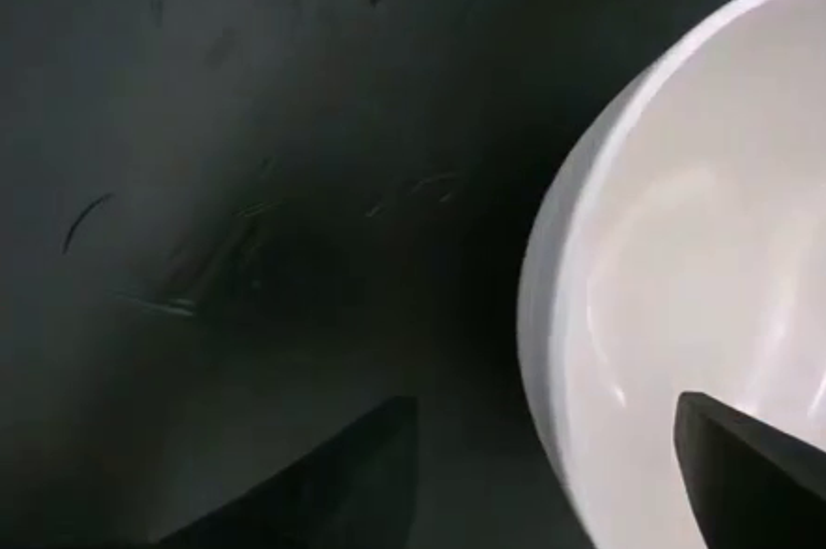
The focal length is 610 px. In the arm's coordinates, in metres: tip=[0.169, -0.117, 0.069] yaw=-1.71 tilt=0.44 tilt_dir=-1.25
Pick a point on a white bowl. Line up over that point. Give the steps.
White bowl: at (804, 256)
Going straight down, the gripper lands at: (536, 415)
Offset right in the image ≈ 0.110 m
Offset up in the image ≈ 0.027 m
Image right, in the arm's axes = (cos(yaw), sin(yaw)) = (cos(-1.71), sin(-1.71)) = (-0.139, -0.990)
Image up, in the arm's axes = (-sin(yaw), cos(yaw)) = (0.990, -0.139)
Move = offset right × image right + offset up × image up = 0.110 × (-0.139, -0.990) + 0.027 × (0.990, -0.139) = (0.011, -0.113) m
New position = tip + move = (0.169, -0.117) + (0.011, -0.113) = (0.180, -0.230) m
Length of the move = √(0.011² + (-0.113)²) = 0.114 m
Lined up already (within 0.02 m)? 0.114 ≥ 0.02, so no
